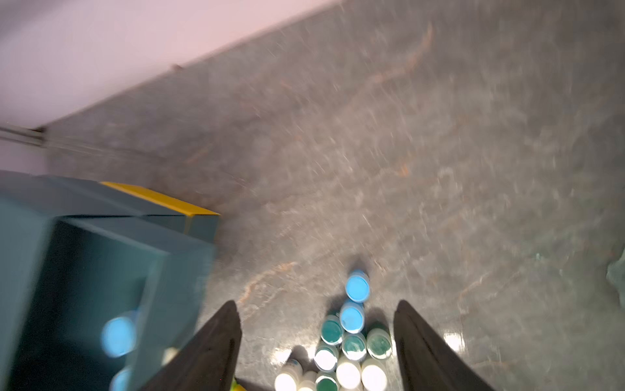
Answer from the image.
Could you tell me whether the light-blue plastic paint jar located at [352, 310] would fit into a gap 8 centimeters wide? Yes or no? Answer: yes
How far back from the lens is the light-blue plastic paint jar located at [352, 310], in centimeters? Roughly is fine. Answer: 31 centimeters
